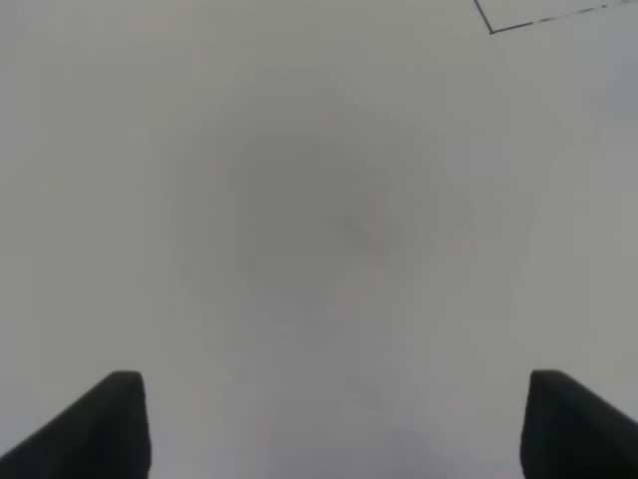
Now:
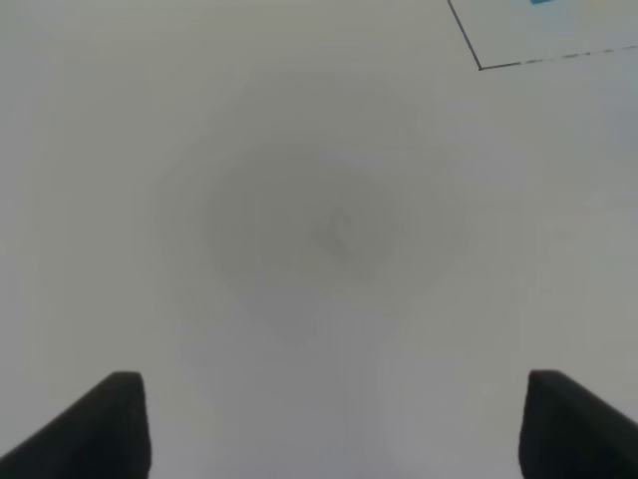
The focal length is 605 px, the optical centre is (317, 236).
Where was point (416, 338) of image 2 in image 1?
[440, 324]
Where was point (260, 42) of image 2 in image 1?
[262, 23]
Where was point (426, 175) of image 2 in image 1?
[440, 152]
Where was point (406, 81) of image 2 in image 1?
[414, 52]
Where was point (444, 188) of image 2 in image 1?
[460, 164]
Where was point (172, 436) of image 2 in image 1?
[208, 437]
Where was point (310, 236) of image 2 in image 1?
[327, 225]
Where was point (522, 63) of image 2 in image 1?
[535, 22]
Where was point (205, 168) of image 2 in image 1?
[218, 162]
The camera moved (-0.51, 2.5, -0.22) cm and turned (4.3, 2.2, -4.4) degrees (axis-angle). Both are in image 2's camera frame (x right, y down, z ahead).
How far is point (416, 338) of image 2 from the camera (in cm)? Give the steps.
Match in image 1: (440, 324)
Lens distortion: small
Without the rotation = (440, 324) rotated by (-4.3, -2.2, 4.4) degrees = (409, 379)
Shift in y = 379 - 338 = 41 px
Pixels from centre = 379 - 236 = 143 px
Depth = (focal length * move down - pixels from centre * move ahead) / shift = (605 * 2.5 - 143 * (-0.22)) / 41 = (1512.5 - (-31.46)) / 41 = 1543.96 / 41 = 37.7 cm
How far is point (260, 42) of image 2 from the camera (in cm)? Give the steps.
Match in image 1: (262, 23)
Lens distortion: small
Without the rotation = (262, 23) rotated by (-4.3, -2.2, 4.4) degrees = (255, 68)
Shift in y = 68 - 42 = 26 px
Pixels from centre = 68 - 236 = -168 px
Depth = (focal length * move down - pixels from centre * move ahead) / shift = (605 * 2.5 - (-168) * (-0.22)) / 26 = (1512.5 - 36.96) / 26 = 1475.54 / 26 = 56.8 cm
